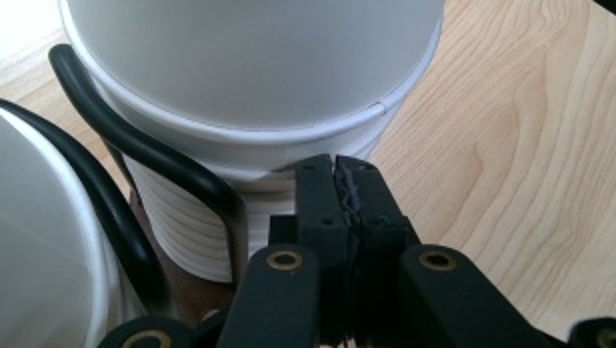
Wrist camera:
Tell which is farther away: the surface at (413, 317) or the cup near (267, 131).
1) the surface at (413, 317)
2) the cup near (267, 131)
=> 2
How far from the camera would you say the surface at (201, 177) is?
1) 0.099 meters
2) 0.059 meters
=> 1
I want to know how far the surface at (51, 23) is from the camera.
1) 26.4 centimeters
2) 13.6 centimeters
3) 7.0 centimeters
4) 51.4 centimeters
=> 1
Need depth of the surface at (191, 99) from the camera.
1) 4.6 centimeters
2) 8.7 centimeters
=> 2
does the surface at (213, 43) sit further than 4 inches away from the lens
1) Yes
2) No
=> 2
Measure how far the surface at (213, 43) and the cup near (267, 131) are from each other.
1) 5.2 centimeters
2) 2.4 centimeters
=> 2
